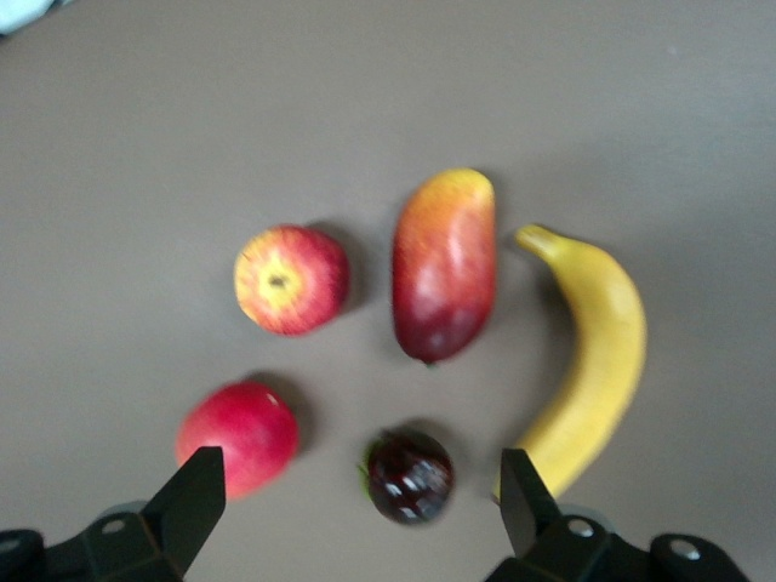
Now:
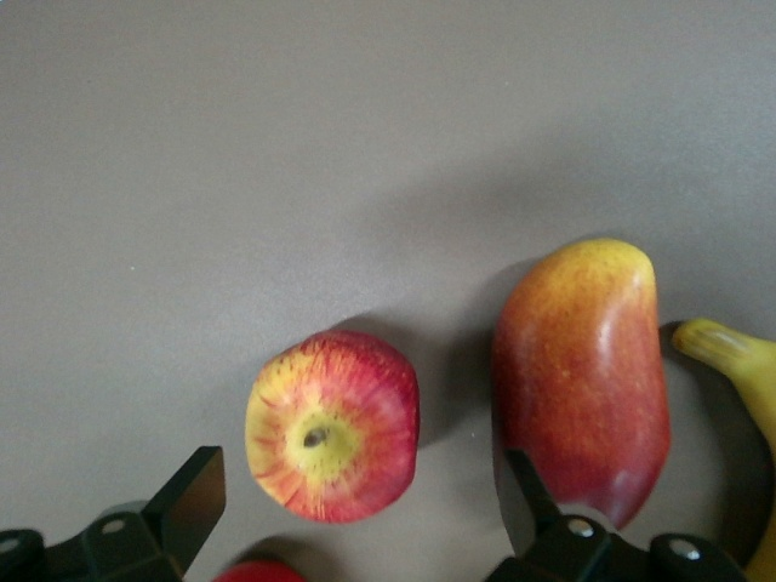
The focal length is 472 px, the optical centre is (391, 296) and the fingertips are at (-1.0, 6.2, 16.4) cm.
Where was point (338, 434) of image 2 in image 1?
[290, 279]
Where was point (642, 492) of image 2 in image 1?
[474, 324]
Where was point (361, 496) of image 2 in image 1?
[303, 316]
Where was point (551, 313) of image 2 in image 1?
[420, 212]
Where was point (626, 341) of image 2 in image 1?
[463, 229]
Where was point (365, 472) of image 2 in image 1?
[305, 302]
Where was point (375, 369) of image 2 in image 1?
[314, 242]
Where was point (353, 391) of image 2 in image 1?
[299, 253]
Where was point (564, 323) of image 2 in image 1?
[427, 218]
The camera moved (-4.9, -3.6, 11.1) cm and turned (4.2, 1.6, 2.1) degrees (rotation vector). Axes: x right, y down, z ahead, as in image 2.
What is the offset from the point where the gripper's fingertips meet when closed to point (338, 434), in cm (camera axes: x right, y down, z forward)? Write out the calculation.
In image 1: (290, 279)
Lens distortion: small
Corrected for the turn = (290, 279) rotated by (-4.2, -1.6, -2.1) degrees = (276, 318)
Parallax in y = 318 − 434 = -116 px
Pixels from centre = 318 − 296 = 22 px
Depth = (focal length × move down − pixels from centre × move ahead) / parallax = (472 × (-3.6) − 22 × 11.1) / (-116) = (-1699.2 − 244.2) / (-116) = -1943.4 / (-116) = 16.8 cm
Right of the camera = (x − centre x) × depth / focal length = (338 − 391) × 16.8 / 472 = -1.9 cm
Down from the camera = (y − centre y) × depth / focal length = (434 − 296) × 16.8 / 472 = 4.9 cm
Offset = (right, down, depth) − fingertips = (-1.9, 4.9, 16.8) − (-1.0, 6.2, 16.4) = (-0.9, -1.3, 0.4) cm
If I closed now, would that point be between the fingertips? maybe
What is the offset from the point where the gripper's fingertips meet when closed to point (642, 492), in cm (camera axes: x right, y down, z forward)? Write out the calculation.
In image 1: (474, 324)
Lens distortion: small
Corrected for the turn = (474, 324) rotated by (-4.2, -1.6, -2.1) degrees = (463, 356)
Parallax in x = 463 − 642 = -179 px
Pixels from centre = 463 − 391 = 72 px
Depth = (focal length × move right − pixels from centre × move ahead) / parallax = (472 × (-4.9) − 72 × 11.1) / (-179) = (-2312.8 − 799.2) / (-179) = -3112 / (-179) = 17.4 cm
Right of the camera = (x − centre x) × depth / focal length = (642 − 391) × 17.4 / 472 = 9.3 cm
Down from the camera = (y − centre y) × depth / focal length = (492 − 296) × 17.4 / 472 = 7.2 cm
Offset = (right, down, depth) − fingertips = (9.3, 7.2, 17.4) − (-1.0, 6.2, 16.4) = (10.3, 1.0, 1.0) cm
If I closed now, would that point be between the fingertips? no
